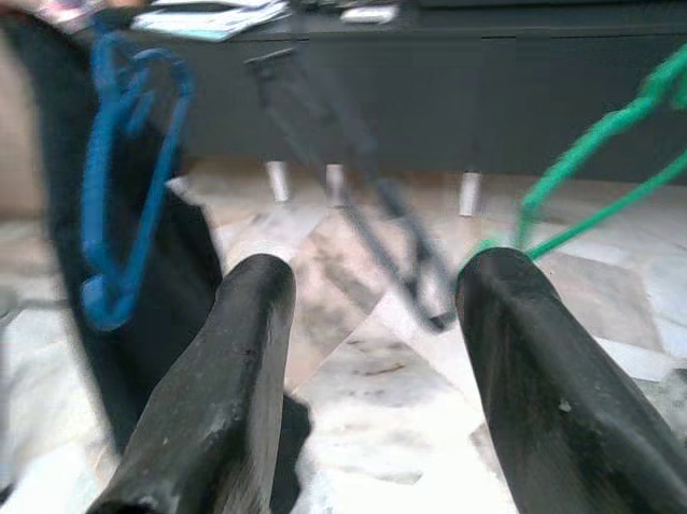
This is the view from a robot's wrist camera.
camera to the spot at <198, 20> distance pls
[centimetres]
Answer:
96cm.
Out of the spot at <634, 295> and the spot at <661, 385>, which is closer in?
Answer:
The spot at <661, 385>.
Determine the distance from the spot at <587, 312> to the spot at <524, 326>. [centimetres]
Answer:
106cm.
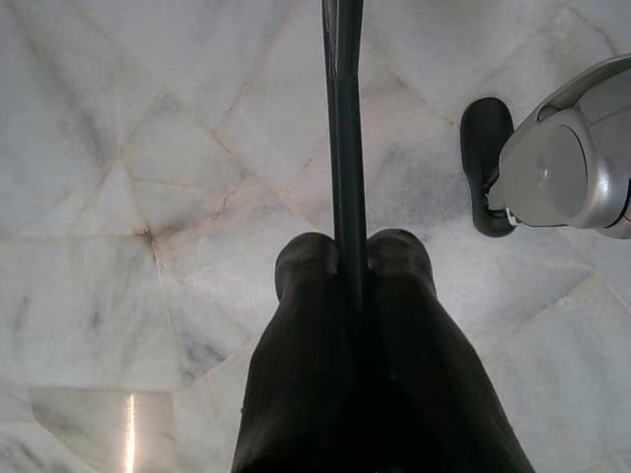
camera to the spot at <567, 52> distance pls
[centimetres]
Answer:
51cm.
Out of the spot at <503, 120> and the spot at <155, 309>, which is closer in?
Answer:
The spot at <503, 120>.
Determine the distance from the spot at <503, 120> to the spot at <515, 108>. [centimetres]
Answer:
3cm.
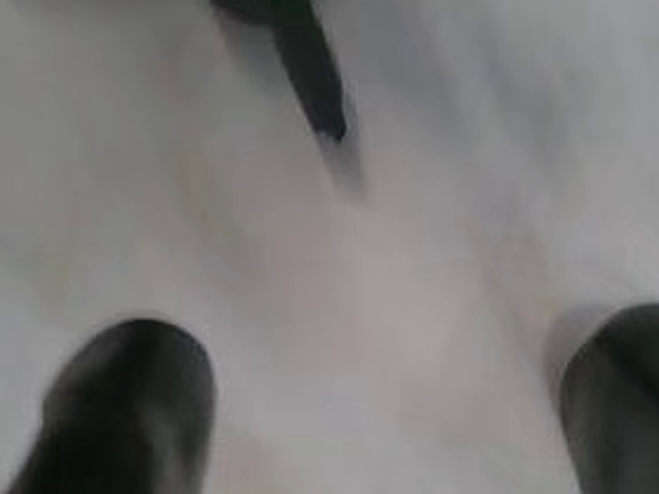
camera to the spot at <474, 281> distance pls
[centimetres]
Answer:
61cm.
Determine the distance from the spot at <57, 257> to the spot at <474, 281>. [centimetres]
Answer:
29cm.
